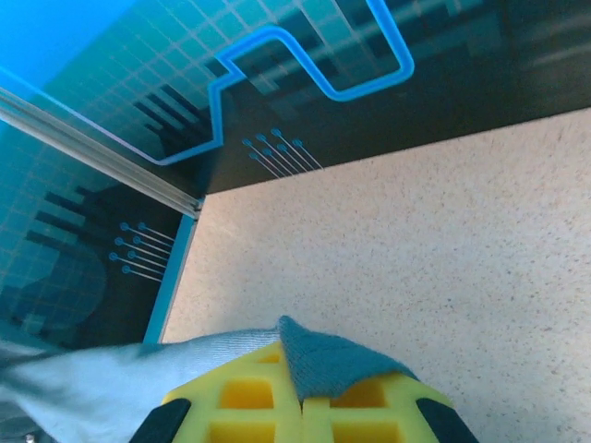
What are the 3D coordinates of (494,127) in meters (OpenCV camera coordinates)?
(0.288, -0.142, 0.522)

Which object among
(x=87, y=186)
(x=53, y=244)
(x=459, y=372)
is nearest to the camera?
(x=459, y=372)

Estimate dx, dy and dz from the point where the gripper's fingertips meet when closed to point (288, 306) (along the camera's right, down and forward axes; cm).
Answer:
(-1.6, 10.5, 52.4)

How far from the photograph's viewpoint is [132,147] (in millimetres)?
770

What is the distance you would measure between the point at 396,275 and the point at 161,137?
1.705 ft

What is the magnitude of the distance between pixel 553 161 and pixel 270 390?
0.524m

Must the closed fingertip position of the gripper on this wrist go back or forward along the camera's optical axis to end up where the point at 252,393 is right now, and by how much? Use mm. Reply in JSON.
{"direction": "back", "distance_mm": 22}

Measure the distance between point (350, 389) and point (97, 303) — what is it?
84.3cm

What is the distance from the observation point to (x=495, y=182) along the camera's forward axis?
49.2 centimetres

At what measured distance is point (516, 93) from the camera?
0.461 meters

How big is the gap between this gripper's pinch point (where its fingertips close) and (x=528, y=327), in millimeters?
412

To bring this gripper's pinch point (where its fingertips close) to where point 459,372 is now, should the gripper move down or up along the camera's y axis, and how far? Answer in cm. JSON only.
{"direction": "down", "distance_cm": 14.0}

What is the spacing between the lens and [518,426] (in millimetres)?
373

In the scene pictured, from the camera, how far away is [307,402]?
0.061 meters

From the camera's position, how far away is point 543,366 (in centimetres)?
38.1

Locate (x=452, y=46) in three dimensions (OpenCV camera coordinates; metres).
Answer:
(0.182, -0.210, 0.420)

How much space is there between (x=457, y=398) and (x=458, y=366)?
0.035 meters

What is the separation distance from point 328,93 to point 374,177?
17.0cm

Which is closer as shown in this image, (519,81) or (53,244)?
(519,81)

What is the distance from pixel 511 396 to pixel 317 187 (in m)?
0.444

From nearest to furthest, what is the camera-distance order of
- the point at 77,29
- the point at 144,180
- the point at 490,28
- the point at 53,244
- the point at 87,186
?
the point at 490,28 < the point at 77,29 < the point at 53,244 < the point at 87,186 < the point at 144,180

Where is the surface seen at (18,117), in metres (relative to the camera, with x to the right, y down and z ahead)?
(-0.533, -0.206, 0.685)

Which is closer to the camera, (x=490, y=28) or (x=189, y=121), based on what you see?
(x=490, y=28)

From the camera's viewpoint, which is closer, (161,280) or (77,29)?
(77,29)

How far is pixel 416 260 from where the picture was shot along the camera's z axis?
0.515m

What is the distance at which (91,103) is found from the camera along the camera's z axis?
25.82 inches

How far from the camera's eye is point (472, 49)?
41.8 centimetres
